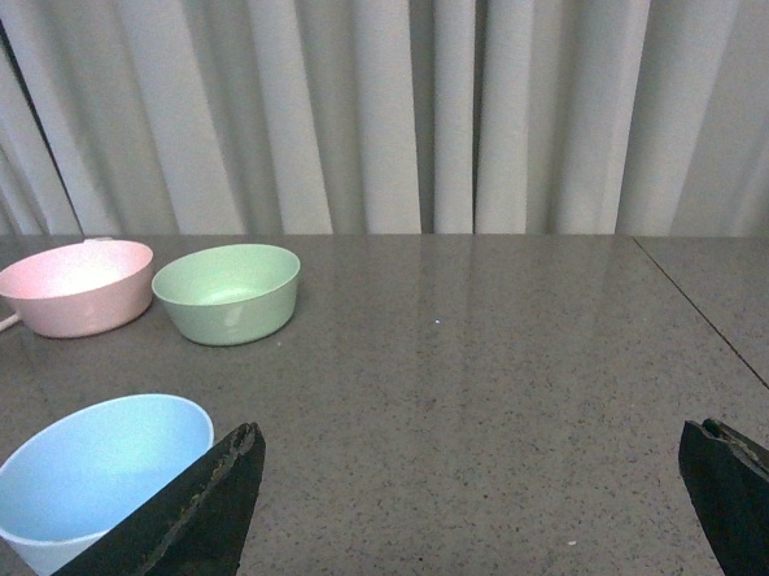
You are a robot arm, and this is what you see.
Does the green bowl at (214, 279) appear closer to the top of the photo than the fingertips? yes
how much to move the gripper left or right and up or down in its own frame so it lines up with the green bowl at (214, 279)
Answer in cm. 19.7 to the left; 14.0 down
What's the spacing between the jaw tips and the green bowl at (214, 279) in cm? 43.1
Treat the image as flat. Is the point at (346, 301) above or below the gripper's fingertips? above
